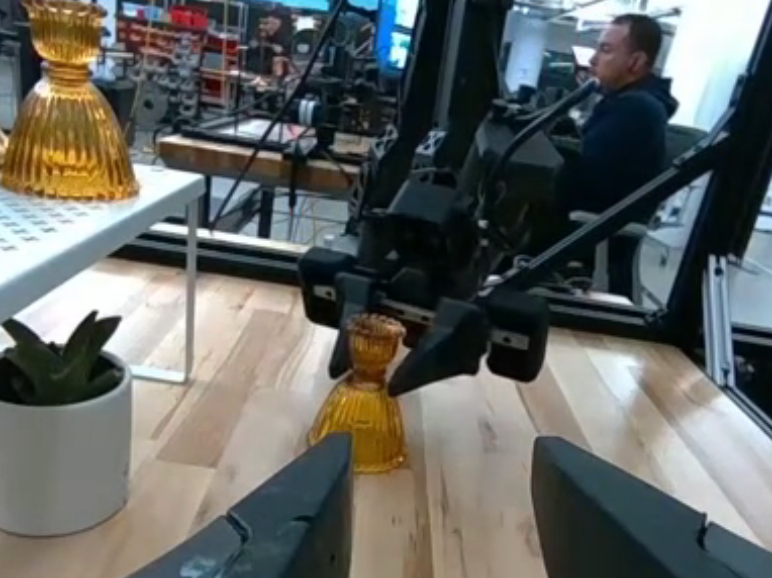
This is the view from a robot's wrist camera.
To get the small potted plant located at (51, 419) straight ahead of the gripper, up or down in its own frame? down
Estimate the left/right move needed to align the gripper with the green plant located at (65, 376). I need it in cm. left 17.5cm
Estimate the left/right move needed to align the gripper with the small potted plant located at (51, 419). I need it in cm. left 17.3cm
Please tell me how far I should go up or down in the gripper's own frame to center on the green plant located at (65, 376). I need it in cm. down 6.2cm
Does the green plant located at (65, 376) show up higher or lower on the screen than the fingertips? higher
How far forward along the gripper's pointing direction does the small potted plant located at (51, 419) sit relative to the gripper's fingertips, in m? 0.186m
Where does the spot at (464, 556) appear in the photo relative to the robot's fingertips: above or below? below
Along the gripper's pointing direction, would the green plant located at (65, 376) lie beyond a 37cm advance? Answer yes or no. no
